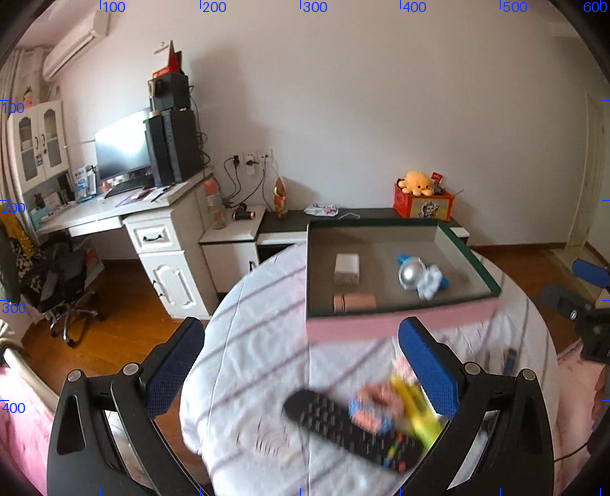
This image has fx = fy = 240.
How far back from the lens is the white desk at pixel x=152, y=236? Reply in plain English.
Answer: Depth: 91.1 cm.
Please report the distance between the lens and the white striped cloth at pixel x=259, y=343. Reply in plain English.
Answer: It's about 27.6 cm away.
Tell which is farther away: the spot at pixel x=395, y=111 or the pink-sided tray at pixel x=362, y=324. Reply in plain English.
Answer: The spot at pixel x=395, y=111 sits farther back.
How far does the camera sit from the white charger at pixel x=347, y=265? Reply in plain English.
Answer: 36.6 cm from the camera.
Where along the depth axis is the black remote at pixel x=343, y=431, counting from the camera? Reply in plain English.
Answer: Approximately 16.7 cm.
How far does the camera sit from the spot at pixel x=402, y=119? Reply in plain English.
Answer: Looks like 110.3 cm.
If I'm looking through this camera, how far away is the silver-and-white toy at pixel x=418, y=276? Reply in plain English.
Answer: It's about 30.9 cm away.
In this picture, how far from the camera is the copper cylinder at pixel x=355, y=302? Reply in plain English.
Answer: The copper cylinder at pixel x=355, y=302 sits about 26.8 cm away.
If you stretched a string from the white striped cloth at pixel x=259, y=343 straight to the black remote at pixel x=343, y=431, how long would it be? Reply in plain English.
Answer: That's roughly 15.0 cm.
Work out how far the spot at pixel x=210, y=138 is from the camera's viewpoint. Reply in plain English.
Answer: 118.2 cm.
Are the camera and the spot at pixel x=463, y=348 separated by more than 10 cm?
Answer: Yep.
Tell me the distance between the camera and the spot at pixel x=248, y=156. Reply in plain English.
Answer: It's about 124.6 cm away.
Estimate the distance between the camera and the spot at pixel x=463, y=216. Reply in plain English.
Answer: Roughly 139.5 cm from the viewpoint.
